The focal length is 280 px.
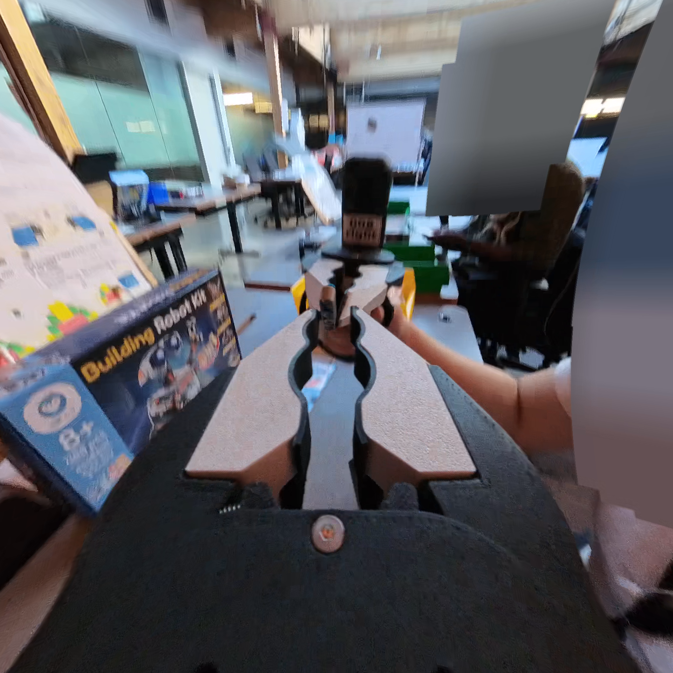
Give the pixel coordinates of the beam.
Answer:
(326, 307)

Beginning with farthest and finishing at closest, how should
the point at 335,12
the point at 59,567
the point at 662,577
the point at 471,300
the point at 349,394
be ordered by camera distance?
the point at 335,12 → the point at 471,300 → the point at 349,394 → the point at 59,567 → the point at 662,577

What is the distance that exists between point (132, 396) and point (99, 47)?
5.822 metres

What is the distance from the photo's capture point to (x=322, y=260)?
0.260 meters

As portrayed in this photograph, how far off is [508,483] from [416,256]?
3.457 ft

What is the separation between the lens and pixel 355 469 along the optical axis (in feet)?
1.344

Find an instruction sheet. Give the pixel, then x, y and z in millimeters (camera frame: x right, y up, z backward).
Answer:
(47,247), at (-378, 116, -369)

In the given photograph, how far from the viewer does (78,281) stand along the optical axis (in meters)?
0.397

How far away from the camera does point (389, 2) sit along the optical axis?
14.981 feet

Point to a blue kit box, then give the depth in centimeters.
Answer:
[145,364], 35.6 centimeters

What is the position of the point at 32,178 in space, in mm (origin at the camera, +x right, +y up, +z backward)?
(-397, 207, -369)

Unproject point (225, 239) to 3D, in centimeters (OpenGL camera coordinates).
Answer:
(-161.5, 141.1, -411.1)

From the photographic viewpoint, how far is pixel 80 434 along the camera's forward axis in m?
0.291

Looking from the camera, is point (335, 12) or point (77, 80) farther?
point (335, 12)

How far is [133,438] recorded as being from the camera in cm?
35.3

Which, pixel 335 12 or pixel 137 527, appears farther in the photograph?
pixel 335 12

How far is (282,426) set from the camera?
75mm

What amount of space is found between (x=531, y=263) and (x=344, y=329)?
3.215 ft

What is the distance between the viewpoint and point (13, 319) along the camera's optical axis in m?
0.329

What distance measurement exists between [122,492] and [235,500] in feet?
0.079
